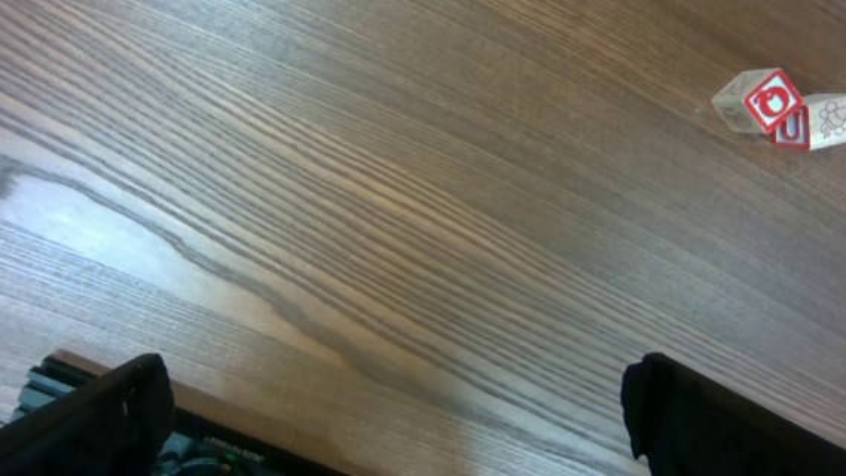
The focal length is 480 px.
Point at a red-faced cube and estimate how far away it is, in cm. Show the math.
Position in the image: (756, 103)
Edges: (739, 76), (776, 126)
Apparent size = √((776 - 739)² + (126 - 76)²) = 62 px
True size ≈ 4.0 cm
Distance = focal length · true size / apparent size = 480 · 4.0 / 62 = 31.0 cm
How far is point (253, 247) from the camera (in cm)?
33.5
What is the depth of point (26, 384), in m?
0.334
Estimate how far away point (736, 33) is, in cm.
31.6
